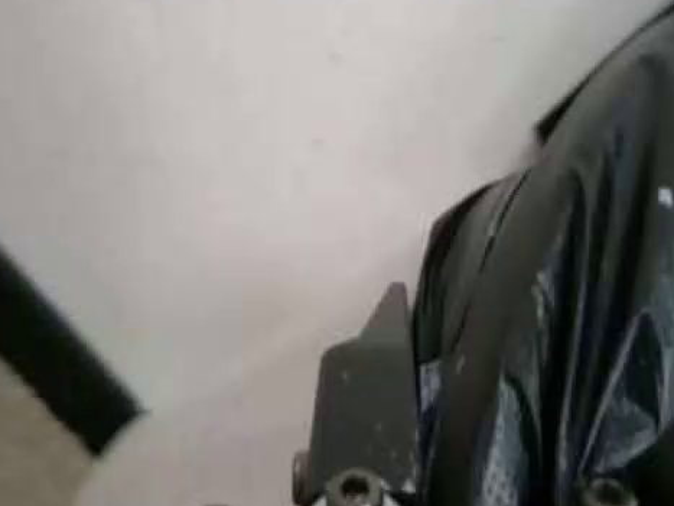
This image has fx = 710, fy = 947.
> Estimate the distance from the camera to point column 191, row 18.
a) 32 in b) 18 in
b
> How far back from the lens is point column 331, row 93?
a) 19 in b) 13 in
a
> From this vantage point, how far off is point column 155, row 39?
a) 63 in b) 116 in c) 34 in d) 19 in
d
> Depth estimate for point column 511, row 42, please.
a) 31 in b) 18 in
b
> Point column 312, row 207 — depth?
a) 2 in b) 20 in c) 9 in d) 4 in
b
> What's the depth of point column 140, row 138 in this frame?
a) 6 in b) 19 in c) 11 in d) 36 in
b
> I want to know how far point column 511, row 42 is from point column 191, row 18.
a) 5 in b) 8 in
b
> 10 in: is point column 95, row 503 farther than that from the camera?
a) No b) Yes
b
